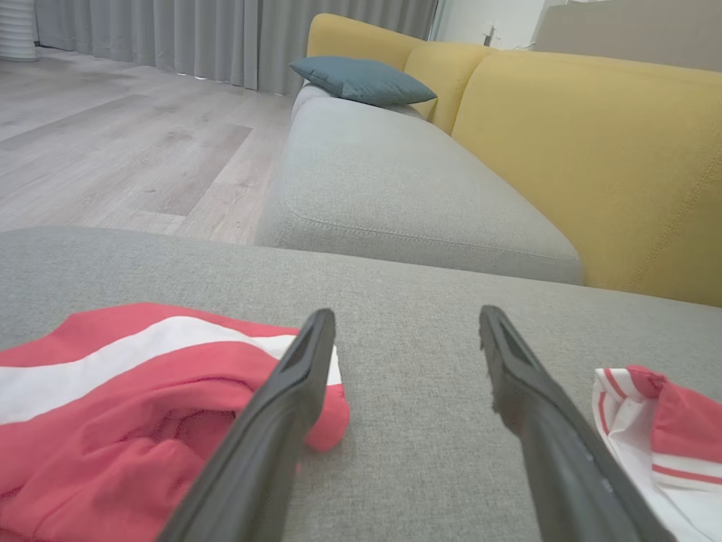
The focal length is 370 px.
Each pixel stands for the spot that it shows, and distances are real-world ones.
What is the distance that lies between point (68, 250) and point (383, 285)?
25.9 centimetres

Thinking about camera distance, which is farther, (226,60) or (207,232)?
(226,60)

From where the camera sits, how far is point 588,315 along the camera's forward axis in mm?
347

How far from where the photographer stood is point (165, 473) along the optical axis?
124 millimetres

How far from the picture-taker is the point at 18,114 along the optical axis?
1.638m

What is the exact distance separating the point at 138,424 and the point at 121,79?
3173 mm

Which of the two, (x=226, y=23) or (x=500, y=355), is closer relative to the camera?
(x=500, y=355)

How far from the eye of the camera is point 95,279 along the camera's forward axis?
0.927 ft

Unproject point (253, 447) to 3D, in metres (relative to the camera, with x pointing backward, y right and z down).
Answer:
(-0.065, -0.019, 0.031)

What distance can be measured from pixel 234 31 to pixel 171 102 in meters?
1.239

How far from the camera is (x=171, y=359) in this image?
159 mm

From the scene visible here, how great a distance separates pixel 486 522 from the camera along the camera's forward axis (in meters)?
0.160

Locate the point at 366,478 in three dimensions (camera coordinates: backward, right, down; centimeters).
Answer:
(-17.2, 0.3, 10.0)

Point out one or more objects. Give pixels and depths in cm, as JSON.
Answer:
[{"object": "blue pillow", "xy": [363, 80], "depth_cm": 149.5}]

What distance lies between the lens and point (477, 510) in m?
0.164

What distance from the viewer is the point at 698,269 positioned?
548 mm

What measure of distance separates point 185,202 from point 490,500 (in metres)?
1.272

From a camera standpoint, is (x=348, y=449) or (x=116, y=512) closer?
(x=116, y=512)
